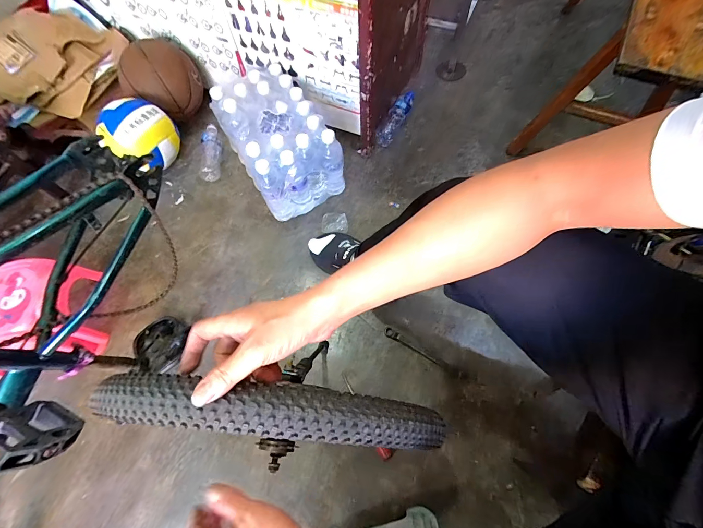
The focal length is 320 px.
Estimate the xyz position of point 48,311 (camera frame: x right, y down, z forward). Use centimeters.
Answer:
(-50.1, 7.8, 52.3)

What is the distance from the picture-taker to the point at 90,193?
0.45 metres

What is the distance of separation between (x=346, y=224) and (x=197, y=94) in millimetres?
674

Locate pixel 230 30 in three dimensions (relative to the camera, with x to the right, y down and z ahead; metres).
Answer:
(-0.339, -0.652, 0.883)

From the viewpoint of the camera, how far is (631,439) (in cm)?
37.0

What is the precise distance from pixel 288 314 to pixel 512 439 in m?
0.66

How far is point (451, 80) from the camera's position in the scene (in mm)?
1174

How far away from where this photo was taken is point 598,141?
25.3 cm

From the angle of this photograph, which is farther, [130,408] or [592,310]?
[592,310]

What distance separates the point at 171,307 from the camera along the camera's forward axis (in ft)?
2.79

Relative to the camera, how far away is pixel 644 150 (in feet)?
0.74

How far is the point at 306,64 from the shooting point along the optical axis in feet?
2.89

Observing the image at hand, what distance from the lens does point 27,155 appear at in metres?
1.07

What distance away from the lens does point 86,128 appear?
3.553ft

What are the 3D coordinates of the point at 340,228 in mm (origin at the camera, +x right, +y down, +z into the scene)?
(-31, -102, 904)

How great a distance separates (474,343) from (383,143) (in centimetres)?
66.3

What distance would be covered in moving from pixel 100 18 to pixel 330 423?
1474 millimetres

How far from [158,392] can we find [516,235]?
36.2cm

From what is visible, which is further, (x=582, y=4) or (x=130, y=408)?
(x=582, y=4)

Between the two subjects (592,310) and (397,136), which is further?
(397,136)

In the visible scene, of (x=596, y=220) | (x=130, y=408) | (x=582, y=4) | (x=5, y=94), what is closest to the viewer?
(x=596, y=220)

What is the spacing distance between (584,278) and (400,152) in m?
0.77

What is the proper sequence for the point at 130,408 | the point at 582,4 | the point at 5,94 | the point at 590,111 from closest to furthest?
the point at 130,408
the point at 590,111
the point at 5,94
the point at 582,4
